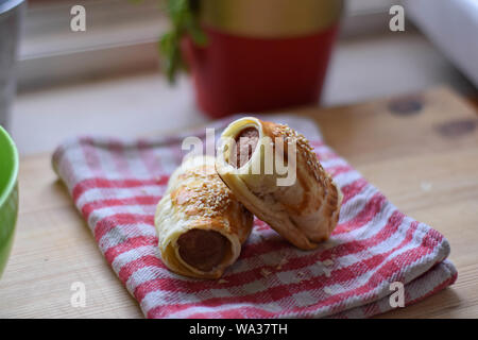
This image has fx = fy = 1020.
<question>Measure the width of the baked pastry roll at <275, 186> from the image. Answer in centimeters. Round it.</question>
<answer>6 cm</answer>
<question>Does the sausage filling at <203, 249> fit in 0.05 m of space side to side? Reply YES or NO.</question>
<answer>YES.</answer>
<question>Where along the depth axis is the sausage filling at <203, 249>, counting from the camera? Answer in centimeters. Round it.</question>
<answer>About 64 cm.</answer>
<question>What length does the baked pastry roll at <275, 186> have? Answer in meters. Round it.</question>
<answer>Estimated 0.09 m.</answer>
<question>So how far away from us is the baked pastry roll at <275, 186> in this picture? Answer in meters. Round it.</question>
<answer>About 0.64 m.</answer>
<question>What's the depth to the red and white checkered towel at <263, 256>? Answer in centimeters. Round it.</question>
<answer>It's roughly 67 cm from the lens.</answer>
